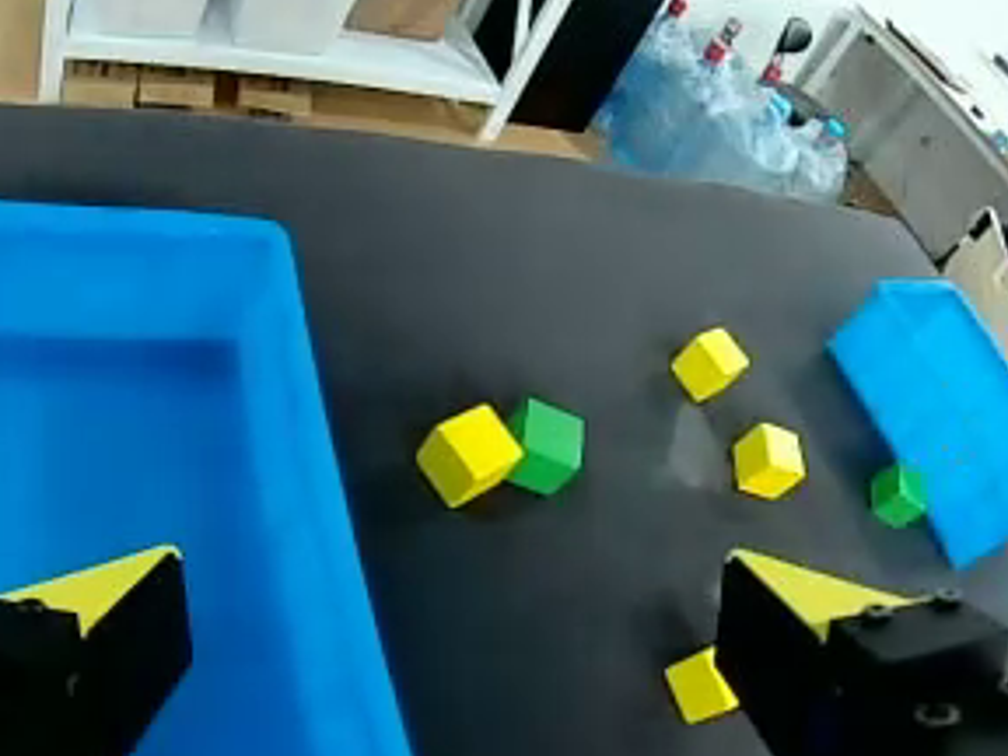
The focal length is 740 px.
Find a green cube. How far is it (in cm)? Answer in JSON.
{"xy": [551, 435], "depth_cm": 33.5}
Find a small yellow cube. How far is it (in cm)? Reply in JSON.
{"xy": [771, 460], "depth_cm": 38.3}
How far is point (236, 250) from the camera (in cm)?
28.5
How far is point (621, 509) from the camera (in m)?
0.356
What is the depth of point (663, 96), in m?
1.888
